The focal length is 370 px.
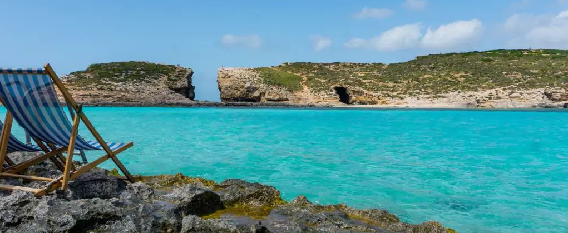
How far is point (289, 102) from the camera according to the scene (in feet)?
167

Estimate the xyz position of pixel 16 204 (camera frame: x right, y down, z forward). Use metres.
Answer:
(-2.36, 0.77, 3.14)

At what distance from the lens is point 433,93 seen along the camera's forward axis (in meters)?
45.0

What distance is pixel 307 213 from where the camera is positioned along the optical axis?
4082 millimetres

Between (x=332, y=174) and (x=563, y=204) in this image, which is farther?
(x=332, y=174)

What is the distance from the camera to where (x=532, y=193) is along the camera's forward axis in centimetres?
697

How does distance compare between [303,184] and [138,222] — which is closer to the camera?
[138,222]

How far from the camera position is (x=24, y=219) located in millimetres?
3018

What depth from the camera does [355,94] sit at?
48646mm

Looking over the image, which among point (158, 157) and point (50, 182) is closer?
point (50, 182)

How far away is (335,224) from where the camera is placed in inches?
152

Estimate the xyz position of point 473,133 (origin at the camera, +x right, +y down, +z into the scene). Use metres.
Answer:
(8.59, 0.75, 17.18)

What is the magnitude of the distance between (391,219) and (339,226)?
36.2 inches

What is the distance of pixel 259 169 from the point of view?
8669 mm

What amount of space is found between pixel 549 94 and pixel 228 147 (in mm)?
43314

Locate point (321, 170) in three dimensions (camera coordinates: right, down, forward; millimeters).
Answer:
(853, 1228, 8449)

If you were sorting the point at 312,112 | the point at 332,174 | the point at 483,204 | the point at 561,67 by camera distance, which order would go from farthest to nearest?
1. the point at 561,67
2. the point at 312,112
3. the point at 332,174
4. the point at 483,204

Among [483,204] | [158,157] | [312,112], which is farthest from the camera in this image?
[312,112]

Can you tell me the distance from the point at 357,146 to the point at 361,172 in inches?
164

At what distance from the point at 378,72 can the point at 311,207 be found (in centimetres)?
5310

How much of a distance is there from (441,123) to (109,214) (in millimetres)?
22507

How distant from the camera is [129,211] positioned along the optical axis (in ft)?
11.0

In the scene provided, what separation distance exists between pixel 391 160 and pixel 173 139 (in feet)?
26.9
